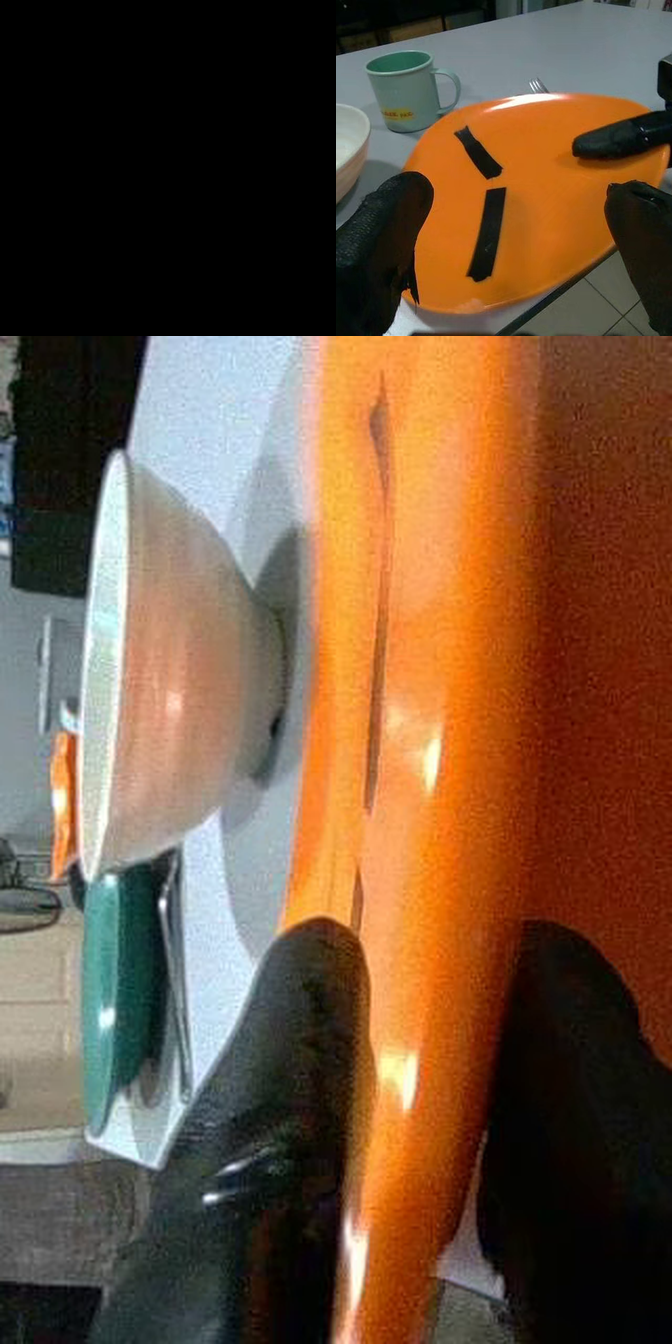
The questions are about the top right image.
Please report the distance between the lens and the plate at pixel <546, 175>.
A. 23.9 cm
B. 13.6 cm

A

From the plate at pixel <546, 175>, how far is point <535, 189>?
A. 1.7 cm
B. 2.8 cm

A

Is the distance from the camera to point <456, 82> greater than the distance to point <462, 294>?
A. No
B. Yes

B

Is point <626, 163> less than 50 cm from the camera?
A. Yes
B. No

A

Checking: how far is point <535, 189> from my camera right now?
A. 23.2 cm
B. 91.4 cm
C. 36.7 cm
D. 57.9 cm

A

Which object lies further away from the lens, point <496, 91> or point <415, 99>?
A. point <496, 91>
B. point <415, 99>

A

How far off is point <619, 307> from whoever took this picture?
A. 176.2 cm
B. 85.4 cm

B

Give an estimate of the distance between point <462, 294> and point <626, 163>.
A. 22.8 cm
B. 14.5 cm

B

